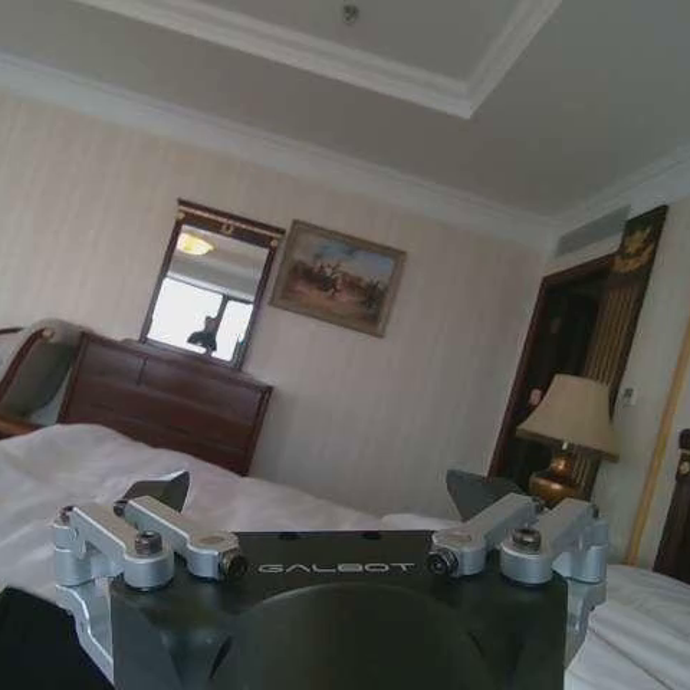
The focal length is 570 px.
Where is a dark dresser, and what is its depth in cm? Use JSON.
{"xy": [157, 396], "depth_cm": 323.5}
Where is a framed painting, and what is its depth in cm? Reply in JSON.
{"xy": [338, 279], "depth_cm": 376.0}
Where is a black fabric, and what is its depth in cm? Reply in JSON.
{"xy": [19, 643], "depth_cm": 47.5}
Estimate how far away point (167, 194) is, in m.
3.742
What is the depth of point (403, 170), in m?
3.700
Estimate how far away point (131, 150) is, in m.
3.741
